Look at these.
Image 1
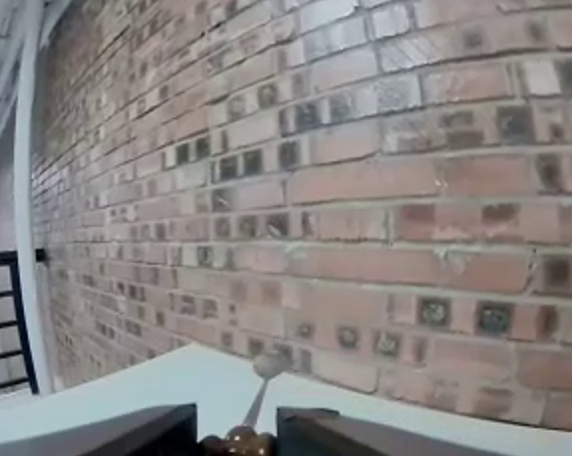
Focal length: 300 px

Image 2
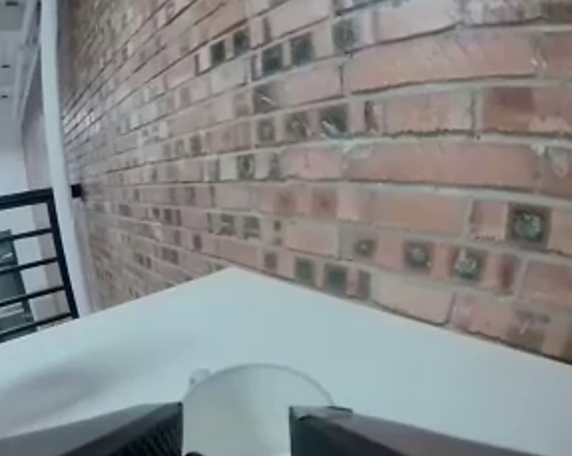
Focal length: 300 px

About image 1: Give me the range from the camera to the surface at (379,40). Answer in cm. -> 45.1
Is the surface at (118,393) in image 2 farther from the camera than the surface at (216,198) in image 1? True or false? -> false
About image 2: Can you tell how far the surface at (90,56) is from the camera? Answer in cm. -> 118.0
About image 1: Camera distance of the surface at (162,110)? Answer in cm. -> 76.1
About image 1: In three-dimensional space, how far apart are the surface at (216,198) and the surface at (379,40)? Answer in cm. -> 43.3
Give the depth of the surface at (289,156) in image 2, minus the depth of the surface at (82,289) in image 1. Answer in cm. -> -58.9
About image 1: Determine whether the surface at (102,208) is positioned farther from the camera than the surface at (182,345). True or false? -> true
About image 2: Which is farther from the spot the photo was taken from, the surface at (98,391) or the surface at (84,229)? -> surface at (84,229)
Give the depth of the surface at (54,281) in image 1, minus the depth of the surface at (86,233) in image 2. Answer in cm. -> -27.5
